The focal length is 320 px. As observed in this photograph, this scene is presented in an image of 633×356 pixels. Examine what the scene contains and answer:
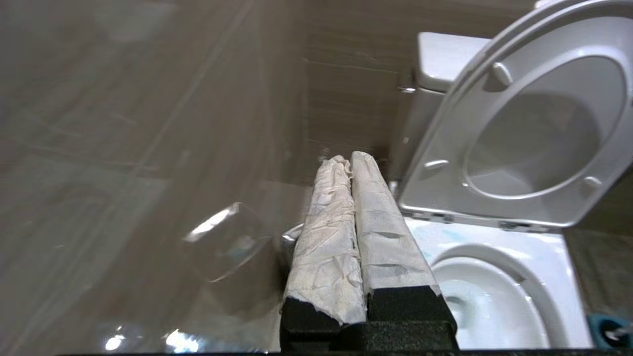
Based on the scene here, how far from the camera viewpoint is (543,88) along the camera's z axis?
472 millimetres

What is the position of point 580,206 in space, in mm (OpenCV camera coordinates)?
(526, 50, 635)

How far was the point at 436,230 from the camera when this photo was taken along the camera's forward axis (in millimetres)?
729

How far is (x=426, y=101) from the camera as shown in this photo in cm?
58.9

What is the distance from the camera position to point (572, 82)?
461mm

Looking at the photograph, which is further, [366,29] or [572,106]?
[366,29]

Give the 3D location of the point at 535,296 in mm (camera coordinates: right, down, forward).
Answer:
(434, 228, 631)

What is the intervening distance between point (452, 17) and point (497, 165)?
353mm

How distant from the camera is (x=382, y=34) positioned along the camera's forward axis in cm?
76.6

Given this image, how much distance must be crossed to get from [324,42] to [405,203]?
446 millimetres

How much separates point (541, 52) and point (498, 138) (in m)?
0.155

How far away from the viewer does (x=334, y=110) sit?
969 mm

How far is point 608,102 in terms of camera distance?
1.557 feet

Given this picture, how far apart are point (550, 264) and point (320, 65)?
2.328 feet

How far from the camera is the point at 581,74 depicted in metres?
0.451

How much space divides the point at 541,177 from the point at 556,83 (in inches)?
8.09

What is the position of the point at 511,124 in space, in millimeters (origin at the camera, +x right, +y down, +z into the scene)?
(321, -95, 527)

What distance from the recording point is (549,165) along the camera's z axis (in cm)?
57.7

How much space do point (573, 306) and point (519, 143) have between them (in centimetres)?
35.0
